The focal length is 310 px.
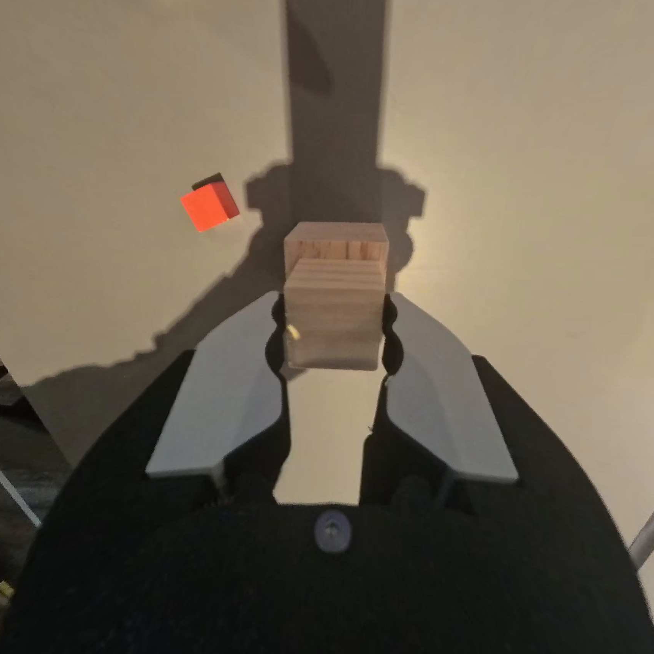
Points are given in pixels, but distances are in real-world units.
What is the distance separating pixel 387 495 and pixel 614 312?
0.743 feet

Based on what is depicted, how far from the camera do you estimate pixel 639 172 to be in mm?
163

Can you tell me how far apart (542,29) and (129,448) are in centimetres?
23.1

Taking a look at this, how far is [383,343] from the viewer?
0.23 m

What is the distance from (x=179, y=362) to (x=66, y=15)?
7.79 inches

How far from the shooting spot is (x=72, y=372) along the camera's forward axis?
0.880 feet

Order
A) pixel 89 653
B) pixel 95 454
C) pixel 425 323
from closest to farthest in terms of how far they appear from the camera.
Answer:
pixel 89 653
pixel 95 454
pixel 425 323

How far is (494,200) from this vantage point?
17.6 centimetres

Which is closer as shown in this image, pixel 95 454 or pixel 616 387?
pixel 95 454

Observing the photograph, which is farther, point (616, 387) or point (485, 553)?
point (616, 387)

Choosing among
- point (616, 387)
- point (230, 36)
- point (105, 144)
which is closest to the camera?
point (230, 36)

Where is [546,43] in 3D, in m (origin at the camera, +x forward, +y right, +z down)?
(0.141, 0.105, -0.136)

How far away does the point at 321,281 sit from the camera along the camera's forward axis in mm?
122

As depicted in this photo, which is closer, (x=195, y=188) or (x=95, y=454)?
(x=95, y=454)

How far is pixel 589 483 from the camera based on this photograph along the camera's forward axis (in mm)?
60

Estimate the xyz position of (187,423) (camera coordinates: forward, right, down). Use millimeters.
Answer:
(72, -31, 22)

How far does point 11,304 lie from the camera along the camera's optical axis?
0.24 meters

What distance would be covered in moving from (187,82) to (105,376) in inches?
9.10

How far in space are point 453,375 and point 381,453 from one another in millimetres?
29

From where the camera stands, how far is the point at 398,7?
14.0 cm

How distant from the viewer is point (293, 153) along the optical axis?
17.4 centimetres

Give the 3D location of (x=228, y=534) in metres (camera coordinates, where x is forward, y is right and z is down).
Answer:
(0.050, -0.015, 0.032)

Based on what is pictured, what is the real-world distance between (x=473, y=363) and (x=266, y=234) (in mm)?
153
